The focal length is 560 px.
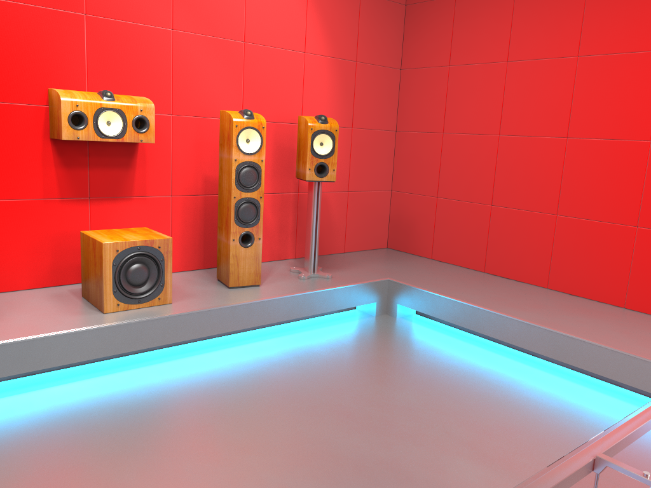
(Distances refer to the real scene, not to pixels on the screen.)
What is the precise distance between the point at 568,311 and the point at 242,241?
1.97 m

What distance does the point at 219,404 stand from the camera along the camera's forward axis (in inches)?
96.7

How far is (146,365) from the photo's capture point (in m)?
2.82

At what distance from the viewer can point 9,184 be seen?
2966mm

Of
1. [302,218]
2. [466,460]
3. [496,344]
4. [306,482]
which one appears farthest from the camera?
[302,218]

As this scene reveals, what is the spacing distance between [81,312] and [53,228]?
2.09ft

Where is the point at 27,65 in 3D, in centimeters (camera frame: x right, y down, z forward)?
(-155, -92, 292)

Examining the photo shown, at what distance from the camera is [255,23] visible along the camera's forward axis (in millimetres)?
3714

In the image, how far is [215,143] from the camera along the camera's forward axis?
3.69 metres

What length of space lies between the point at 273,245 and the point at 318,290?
83cm

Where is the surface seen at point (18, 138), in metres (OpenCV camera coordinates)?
(-1.61, -0.55, 2.95)

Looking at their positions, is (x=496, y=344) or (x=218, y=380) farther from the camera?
(x=496, y=344)

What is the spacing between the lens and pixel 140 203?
11.3ft

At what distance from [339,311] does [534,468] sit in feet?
6.31

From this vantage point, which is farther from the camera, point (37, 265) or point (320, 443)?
point (37, 265)

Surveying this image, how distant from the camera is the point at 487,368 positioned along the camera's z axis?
3026 mm

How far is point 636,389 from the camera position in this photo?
2824 millimetres

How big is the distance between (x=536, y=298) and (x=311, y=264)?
4.75ft

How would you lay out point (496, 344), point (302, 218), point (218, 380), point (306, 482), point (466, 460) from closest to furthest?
point (306, 482), point (466, 460), point (218, 380), point (496, 344), point (302, 218)

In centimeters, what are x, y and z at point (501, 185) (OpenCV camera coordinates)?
(125, -42, 400)

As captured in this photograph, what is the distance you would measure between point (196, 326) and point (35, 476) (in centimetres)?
114

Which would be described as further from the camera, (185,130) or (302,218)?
(302,218)

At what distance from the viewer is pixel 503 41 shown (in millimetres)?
3905
